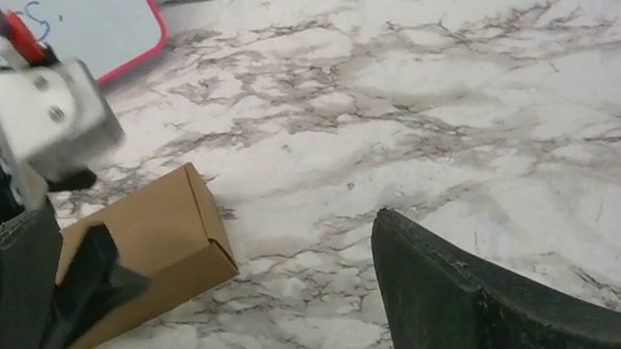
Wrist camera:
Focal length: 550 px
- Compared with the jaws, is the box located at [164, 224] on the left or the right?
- left
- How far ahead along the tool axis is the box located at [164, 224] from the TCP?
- approx. 15.7 cm
